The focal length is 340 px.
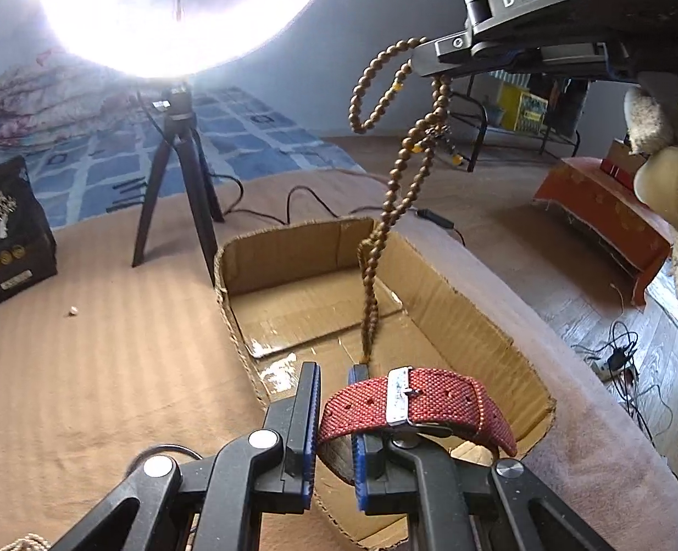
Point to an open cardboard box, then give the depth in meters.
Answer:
(450, 299), 0.273 meters

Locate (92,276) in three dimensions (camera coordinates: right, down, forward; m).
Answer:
(-0.279, -0.001, 0.309)

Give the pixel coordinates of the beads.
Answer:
[378,238]

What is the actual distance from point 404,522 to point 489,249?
3.423ft

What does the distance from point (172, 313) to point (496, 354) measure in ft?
0.938

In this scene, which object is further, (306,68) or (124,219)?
(306,68)

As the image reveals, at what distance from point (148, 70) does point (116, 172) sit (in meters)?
0.432

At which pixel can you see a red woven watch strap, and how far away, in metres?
(417, 408), 0.076 metres

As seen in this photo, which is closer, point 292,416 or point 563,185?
point 292,416

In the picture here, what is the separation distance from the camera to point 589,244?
1258 mm

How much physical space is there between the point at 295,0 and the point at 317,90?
4.907 ft

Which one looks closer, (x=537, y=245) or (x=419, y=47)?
(x=419, y=47)

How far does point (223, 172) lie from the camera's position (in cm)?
55.1

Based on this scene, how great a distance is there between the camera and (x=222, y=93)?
1146 mm

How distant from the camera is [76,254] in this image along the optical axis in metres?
0.330

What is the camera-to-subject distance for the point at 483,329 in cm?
24.7

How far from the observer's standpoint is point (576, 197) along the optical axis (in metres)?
1.201

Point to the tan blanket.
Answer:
(27, 380)

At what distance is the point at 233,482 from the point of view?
59mm

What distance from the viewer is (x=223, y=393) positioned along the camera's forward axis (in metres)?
0.238

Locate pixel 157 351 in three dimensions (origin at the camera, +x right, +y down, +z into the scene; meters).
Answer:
(-0.156, 0.065, 0.256)
